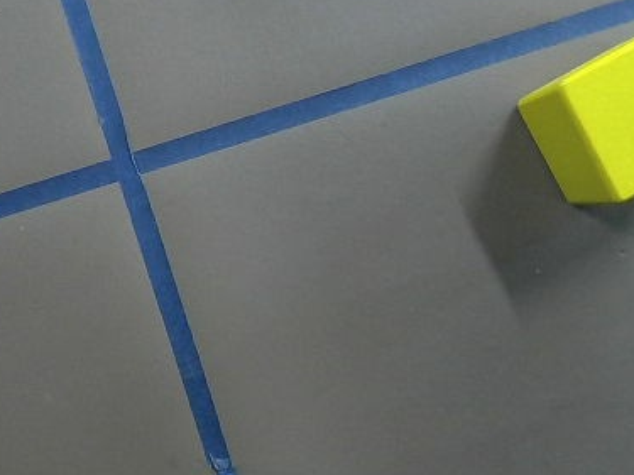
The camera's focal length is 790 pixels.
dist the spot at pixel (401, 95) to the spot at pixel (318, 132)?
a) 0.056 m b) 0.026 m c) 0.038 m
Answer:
c
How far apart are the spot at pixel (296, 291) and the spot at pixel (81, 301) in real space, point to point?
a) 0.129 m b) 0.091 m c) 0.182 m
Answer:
b
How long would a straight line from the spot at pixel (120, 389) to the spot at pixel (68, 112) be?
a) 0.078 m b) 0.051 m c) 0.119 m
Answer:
c
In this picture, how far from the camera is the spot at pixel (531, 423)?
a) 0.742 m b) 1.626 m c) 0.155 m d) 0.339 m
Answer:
d
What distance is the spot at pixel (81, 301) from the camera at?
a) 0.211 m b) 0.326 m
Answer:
b
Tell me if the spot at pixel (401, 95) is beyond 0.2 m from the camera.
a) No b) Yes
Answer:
b
